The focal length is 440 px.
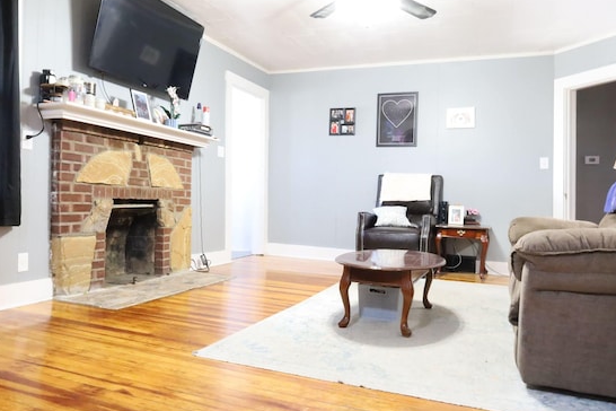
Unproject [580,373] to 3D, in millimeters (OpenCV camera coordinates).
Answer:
(976, 600, 1608)

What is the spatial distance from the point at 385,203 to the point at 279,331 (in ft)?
9.39

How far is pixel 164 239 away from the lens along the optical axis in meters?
3.93

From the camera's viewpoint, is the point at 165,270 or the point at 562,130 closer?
the point at 165,270

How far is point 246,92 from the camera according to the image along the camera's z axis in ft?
17.4

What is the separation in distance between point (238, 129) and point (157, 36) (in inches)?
94.2

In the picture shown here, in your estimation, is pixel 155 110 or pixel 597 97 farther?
pixel 597 97

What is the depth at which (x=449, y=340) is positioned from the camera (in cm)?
232

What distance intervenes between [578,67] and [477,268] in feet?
7.50

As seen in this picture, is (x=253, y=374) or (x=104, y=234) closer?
(x=253, y=374)

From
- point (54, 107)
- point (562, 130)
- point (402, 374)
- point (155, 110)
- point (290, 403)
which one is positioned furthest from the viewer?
point (562, 130)

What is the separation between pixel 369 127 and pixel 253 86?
4.99 ft

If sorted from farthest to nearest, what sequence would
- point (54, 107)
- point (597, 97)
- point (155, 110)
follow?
point (597, 97) > point (155, 110) > point (54, 107)

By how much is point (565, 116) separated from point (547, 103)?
0.77 ft

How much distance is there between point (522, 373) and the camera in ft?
5.54

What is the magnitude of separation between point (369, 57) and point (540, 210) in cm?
253

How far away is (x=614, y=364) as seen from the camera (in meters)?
1.57

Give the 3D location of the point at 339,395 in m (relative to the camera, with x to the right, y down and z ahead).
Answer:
(0.11, 0.71, 1.65)

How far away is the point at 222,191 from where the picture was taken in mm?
4876

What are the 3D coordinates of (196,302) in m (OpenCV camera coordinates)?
(-0.77, 0.67, 3.07)

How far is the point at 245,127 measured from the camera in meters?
5.93

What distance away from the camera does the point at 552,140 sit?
4703 mm

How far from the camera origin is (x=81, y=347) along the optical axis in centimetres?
211
